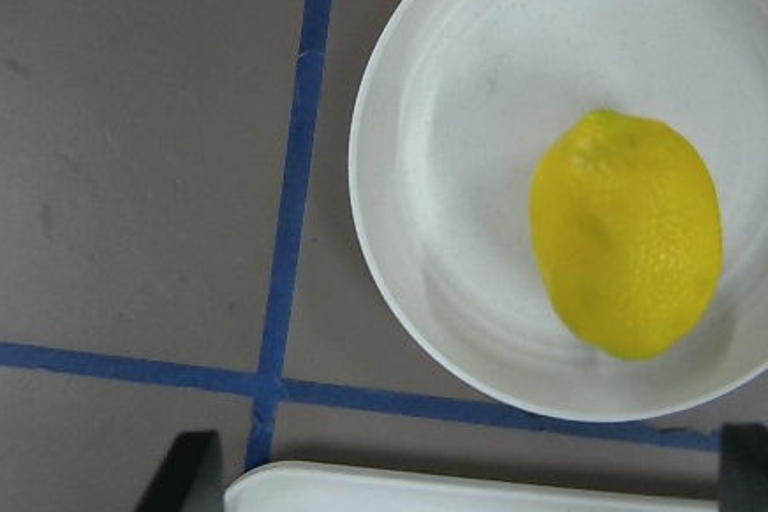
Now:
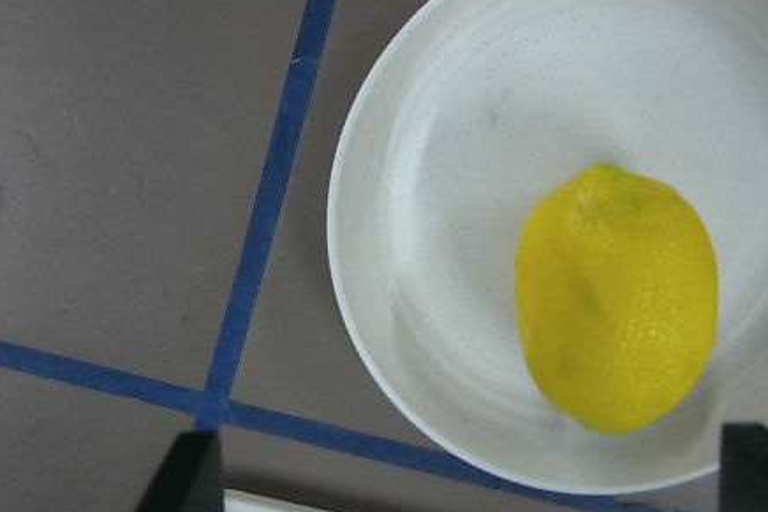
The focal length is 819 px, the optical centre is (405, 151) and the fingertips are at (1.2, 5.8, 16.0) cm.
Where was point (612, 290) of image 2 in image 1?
[620, 223]
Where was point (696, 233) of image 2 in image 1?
[692, 161]
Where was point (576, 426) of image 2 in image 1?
[607, 358]
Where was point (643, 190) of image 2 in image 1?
[638, 129]
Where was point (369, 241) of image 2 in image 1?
[392, 213]
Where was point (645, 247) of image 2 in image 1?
[645, 179]
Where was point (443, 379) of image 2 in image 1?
[478, 332]
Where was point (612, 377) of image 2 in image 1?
[630, 303]
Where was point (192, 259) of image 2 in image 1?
[232, 251]
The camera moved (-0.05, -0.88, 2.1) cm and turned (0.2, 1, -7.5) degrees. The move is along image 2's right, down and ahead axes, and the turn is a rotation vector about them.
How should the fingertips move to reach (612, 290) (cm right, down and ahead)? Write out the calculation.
In image 1: (620, 223)
Lens distortion: small
Corrected for the turn = (620, 223) rotated by (-0.2, -1, 7.5) degrees = (594, 252)
Shift in y = 252 - 290 = -38 px
Pixels from centre = 252 - 151 = 101 px
Depth = (focal length * move down - pixels from centre * move ahead) / shift = (819 * (-0.88) - 101 * 2.1) / (-38) = (-720.72 - 212.1) / (-38) = -932.82 / (-38) = 24.5 cm
Right of the camera = (x - centre x) * depth / focal length = (612 - 405) * 24.5 / 819 = 6.2 cm
Down from the camera = (y - centre y) * depth / focal length = (290 - 151) * 24.5 / 819 = 4.2 cm
From the fingertips = (right, down, depth) - fingertips = (6.2, 4.2, 24.5) - (1.2, 5.8, 16.0) = (5.0, -1.6, 8.5) cm
Between the fingers? no
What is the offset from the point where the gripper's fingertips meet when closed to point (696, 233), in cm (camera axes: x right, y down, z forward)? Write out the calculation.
In image 1: (692, 161)
Lens distortion: small
Corrected for the turn = (692, 161) rotated by (-0.2, -1, 7.5) degrees = (672, 200)
Shift in y = 200 - 233 = -33 px
Pixels from centre = 200 - 151 = 49 px
Depth = (focal length * move down - pixels from centre * move ahead) / shift = (819 * (-0.88) - 49 * 2.1) / (-33) = (-720.72 - 102.9) / (-33) = -823.62 / (-33) = 25.0 cm
Right of the camera = (x - centre x) * depth / focal length = (696 - 405) * 25.0 / 819 = 8.9 cm
Down from the camera = (y - centre y) * depth / focal length = (233 - 151) * 25.0 / 819 = 2.5 cm
From the fingertips = (right, down, depth) - fingertips = (8.9, 2.5, 25.0) - (1.2, 5.8, 16.0) = (7.7, -3.3, 9.0) cm
Between the fingers? no
